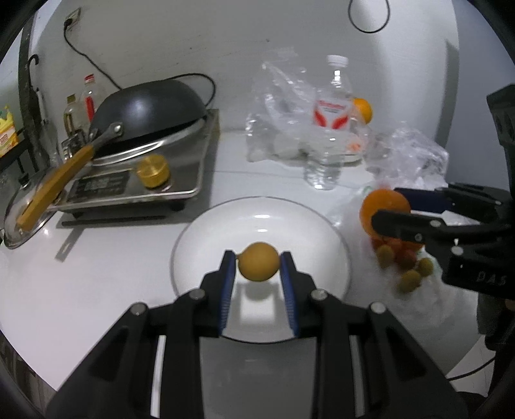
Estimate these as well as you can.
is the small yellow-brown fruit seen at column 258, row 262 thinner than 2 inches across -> Yep.
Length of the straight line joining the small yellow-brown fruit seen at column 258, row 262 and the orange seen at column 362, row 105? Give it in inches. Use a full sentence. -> The orange seen at column 362, row 105 lies at a distance from the small yellow-brown fruit seen at column 258, row 262 of about 22.6 inches.
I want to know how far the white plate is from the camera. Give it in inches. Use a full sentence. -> From where the picture was taken, the white plate is about 9.4 inches away.
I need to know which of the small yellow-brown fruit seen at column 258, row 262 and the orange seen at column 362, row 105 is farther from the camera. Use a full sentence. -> Looking at the small yellow-brown fruit seen at column 258, row 262 and the orange seen at column 362, row 105, the one further back is the orange.
